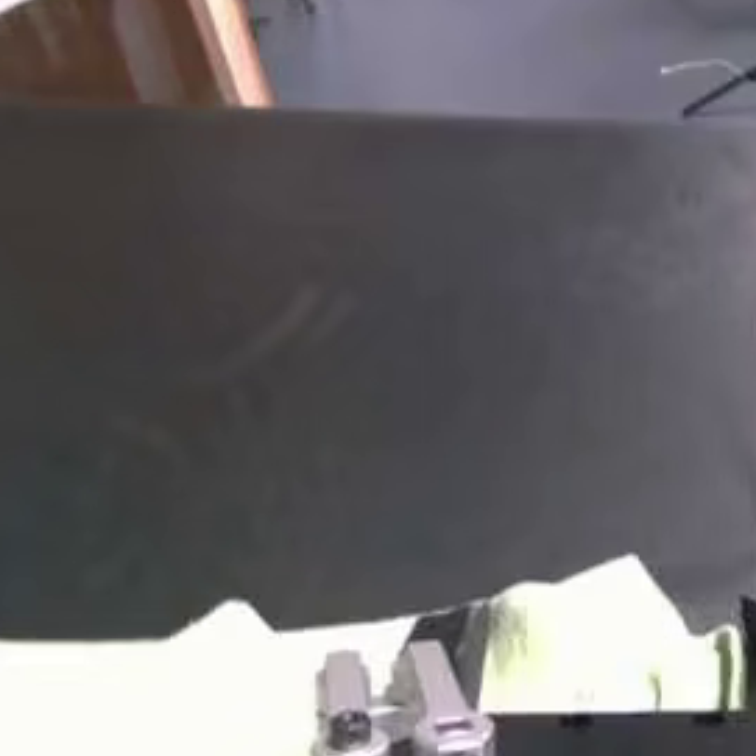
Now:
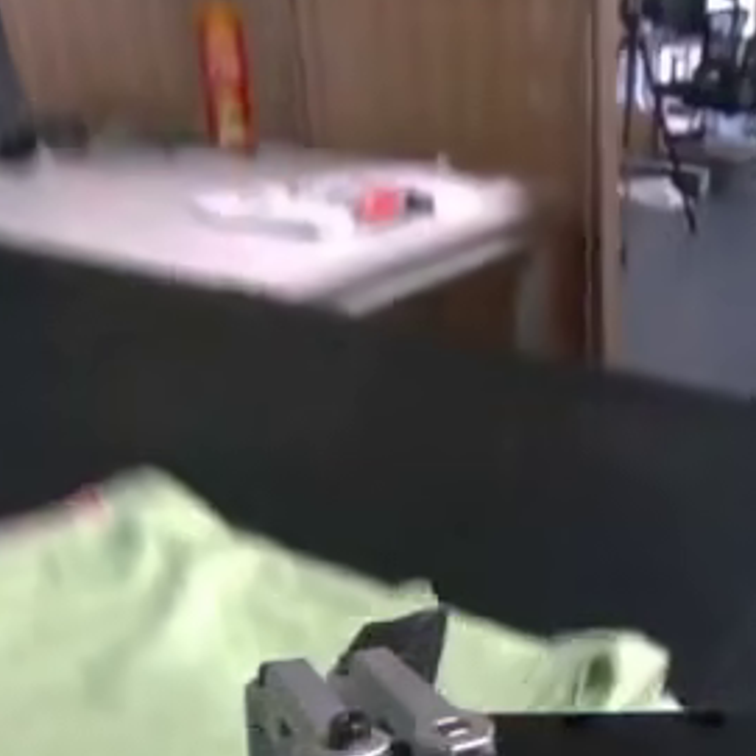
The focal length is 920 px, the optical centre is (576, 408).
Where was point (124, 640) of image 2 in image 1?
out of view
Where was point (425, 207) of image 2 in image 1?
out of view
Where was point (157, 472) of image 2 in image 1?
out of view
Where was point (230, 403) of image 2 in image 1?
out of view
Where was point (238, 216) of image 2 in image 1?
out of view
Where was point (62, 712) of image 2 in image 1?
out of view
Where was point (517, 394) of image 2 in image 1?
out of view
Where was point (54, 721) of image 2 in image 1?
out of view
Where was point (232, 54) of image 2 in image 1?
out of view
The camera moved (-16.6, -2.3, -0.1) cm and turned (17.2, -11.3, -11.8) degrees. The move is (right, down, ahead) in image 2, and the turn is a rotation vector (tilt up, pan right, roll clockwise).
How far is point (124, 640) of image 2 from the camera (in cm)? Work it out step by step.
Match in image 1: out of view, so can't triangulate
Depth ≈ 29.7 cm
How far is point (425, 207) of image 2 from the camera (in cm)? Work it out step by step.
Match in image 1: out of view, so can't triangulate
Depth ≈ 102.2 cm
